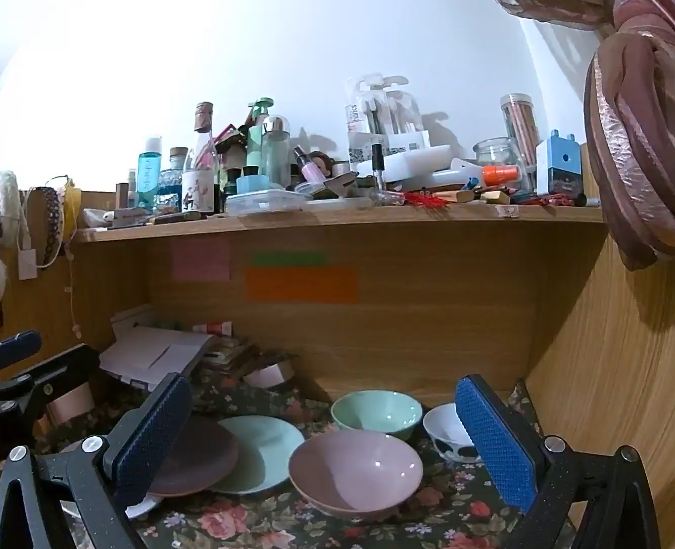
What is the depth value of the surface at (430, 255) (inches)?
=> ~19.3 in.
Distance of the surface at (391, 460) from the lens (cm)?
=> ~35.1 cm.
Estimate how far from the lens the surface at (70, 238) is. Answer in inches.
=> ~14.5 in.
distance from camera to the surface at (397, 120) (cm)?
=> ~43.4 cm.
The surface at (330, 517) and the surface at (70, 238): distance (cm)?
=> ~55.5 cm.
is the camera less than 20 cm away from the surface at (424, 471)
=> No.
